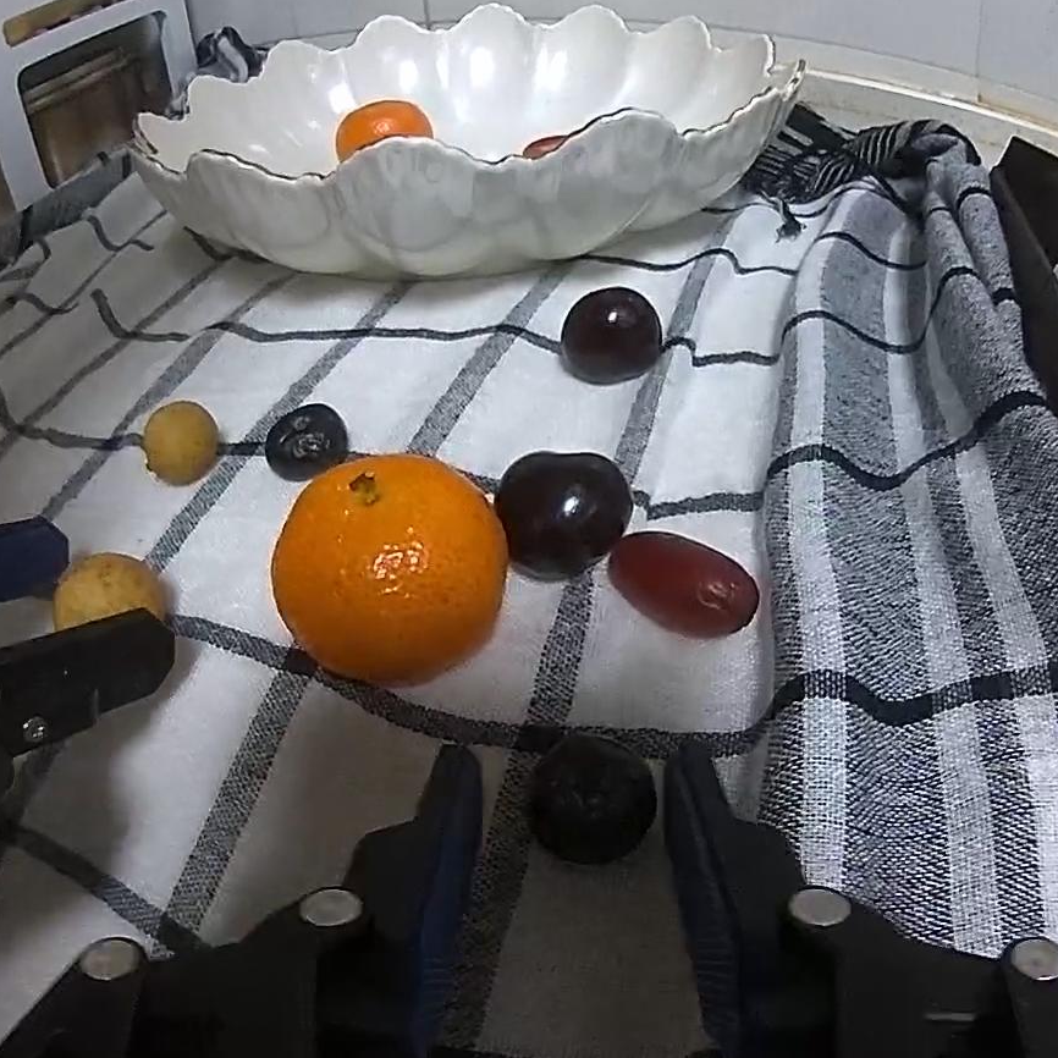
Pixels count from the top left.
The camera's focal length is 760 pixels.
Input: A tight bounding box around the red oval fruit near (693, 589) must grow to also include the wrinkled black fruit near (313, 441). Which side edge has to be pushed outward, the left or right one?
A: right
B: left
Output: B
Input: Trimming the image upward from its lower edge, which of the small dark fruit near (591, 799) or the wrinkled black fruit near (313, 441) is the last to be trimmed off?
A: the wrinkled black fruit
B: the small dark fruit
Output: A
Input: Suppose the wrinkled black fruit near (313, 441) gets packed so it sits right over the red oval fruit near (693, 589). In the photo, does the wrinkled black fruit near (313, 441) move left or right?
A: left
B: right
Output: B
